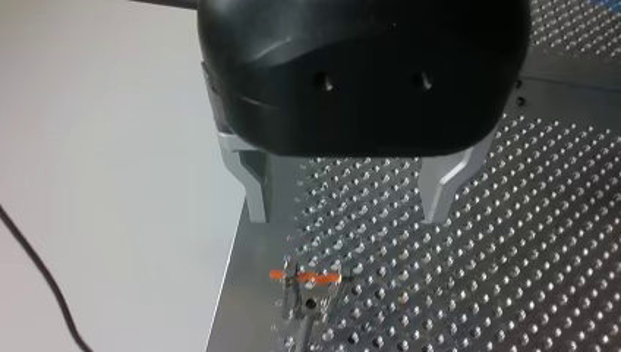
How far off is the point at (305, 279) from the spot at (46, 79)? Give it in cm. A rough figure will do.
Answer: 44 centimetres
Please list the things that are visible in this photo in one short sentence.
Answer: The photo shows a black gripper with grey fingers, a textured metal surface, a small clear item with an orange strip, a pale area at the left and a dark cable.
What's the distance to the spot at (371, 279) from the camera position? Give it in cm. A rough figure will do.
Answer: 39 centimetres
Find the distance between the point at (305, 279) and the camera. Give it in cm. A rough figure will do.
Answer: 21 centimetres
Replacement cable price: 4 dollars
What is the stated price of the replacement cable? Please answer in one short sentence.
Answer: The stated price of the replacement cable is 4 dollars.
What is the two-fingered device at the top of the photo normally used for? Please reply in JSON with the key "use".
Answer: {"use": "grasping and holding objects"}
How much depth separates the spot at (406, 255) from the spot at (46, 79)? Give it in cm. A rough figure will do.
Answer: 9 centimetres
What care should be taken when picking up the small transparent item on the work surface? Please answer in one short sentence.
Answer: It should be grasped gently, as excessive force might damage it.
